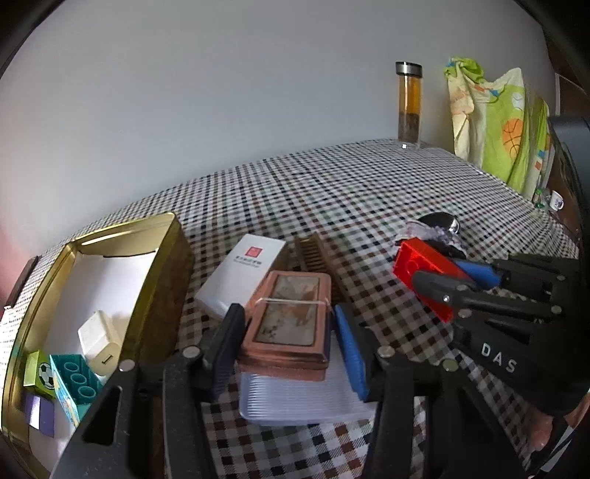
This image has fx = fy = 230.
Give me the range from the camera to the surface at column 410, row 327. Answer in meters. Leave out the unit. 0.137
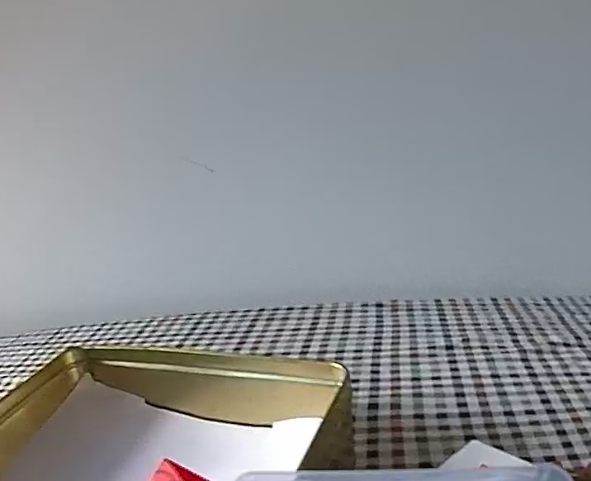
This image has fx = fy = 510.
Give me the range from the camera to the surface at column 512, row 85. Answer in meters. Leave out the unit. 0.429
